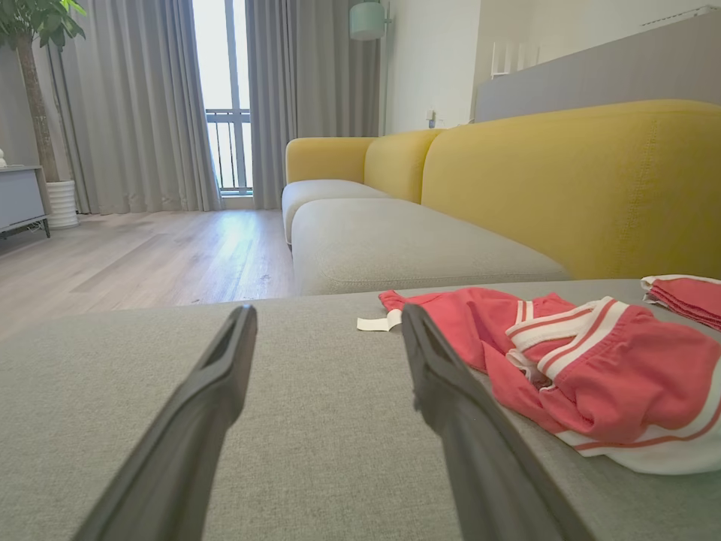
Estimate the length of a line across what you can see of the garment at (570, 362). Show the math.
True span ≈ 9.8 cm
Edges: (549, 432), (589, 302)
Apparent span = √((589 - 549)² + (432 - 302)²) = 136 px
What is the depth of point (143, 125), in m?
3.45
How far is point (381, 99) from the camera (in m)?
3.53
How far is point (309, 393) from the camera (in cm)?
29.9
